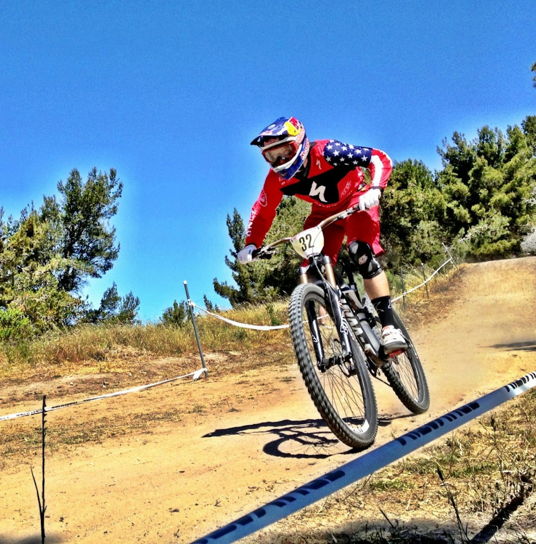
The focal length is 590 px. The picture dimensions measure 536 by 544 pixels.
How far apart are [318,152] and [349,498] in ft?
7.92

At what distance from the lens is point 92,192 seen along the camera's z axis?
97.0 feet

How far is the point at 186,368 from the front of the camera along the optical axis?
440 inches

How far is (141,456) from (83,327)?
1368 cm

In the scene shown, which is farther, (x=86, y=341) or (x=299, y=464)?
(x=86, y=341)

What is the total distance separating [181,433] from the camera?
511 centimetres

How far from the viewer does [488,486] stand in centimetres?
288

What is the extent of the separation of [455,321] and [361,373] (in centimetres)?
1136

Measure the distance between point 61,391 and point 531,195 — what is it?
38.4 meters

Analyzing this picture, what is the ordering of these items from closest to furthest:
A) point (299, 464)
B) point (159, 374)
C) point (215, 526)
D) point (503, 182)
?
point (215, 526) < point (299, 464) < point (159, 374) < point (503, 182)

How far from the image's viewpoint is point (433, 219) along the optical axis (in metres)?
40.5

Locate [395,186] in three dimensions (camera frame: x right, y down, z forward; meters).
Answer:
(6.50, -4.37, 30.05)

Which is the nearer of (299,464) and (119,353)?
(299,464)

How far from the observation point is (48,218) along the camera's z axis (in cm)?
2867

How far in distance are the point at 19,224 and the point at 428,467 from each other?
27.1m

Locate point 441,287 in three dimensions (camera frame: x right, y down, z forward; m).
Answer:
(5.86, 0.54, 19.83)

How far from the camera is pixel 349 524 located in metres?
2.67

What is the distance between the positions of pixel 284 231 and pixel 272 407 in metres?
24.1

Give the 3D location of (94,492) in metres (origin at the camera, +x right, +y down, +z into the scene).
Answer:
(-1.05, 1.33, 3.55)

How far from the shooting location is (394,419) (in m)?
4.93

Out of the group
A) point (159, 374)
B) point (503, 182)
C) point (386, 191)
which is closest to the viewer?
point (159, 374)

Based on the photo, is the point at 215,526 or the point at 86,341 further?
the point at 86,341

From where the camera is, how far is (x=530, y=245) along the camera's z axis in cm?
3934
